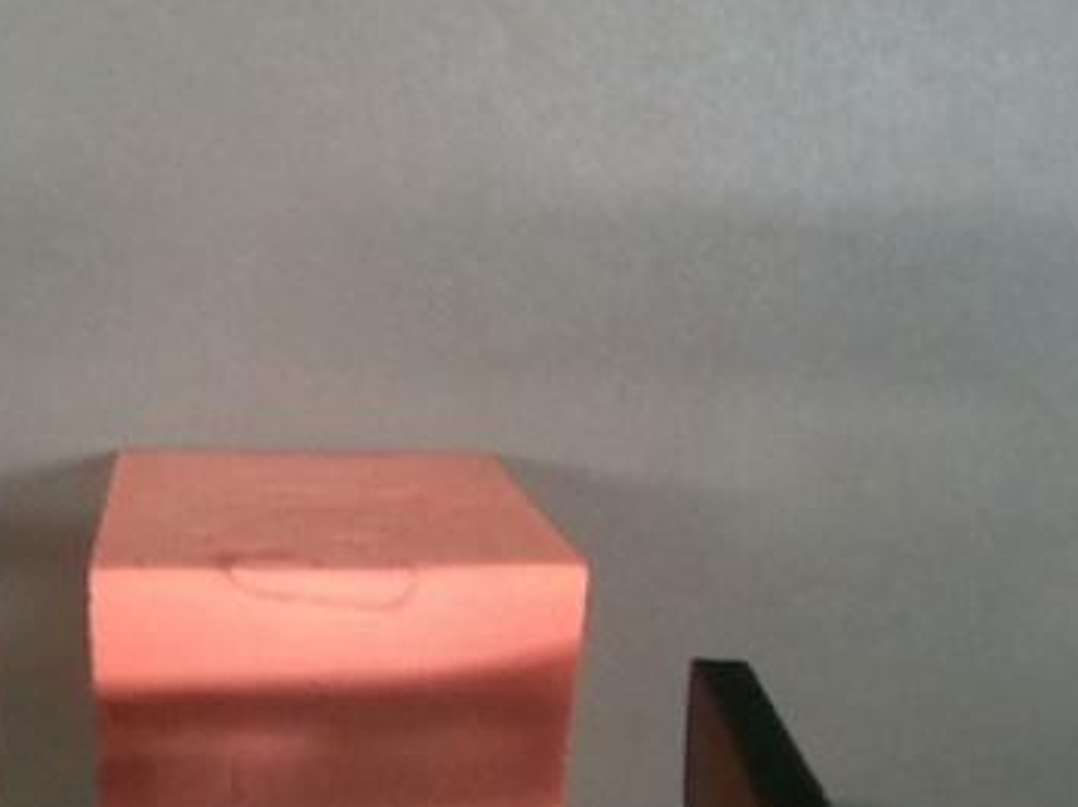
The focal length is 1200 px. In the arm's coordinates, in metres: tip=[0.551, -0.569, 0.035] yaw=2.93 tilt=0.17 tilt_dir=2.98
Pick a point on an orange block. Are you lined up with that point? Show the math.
Orange block: at (337, 639)
Spot straight below the gripper: (338, 726)
Gap right in the picture: about -0.001 m
Gap up in the picture: about 0.020 m
Picture right, in the arm's axes = (cos(yaw), sin(yaw)) = (cos(2.93), sin(2.93)) = (-0.978, 0.210)
Picture up, in the arm's axes = (-sin(yaw), cos(yaw)) = (-0.210, -0.978)
Move = gap right * picture right + gap up * picture up = -0.001 * (-0.978, 0.210) + 0.020 * (-0.210, -0.978) = (-0.003, -0.020) m
Target = tip + move = (0.551, -0.569) + (-0.003, -0.020) = (0.548, -0.589) m
Distance to move = sqrt((-0.003)^2 + (-0.020)^2) = 0.02022 m
Lined up (within 0.02 m)? 0.02022 >= 0.02, so no
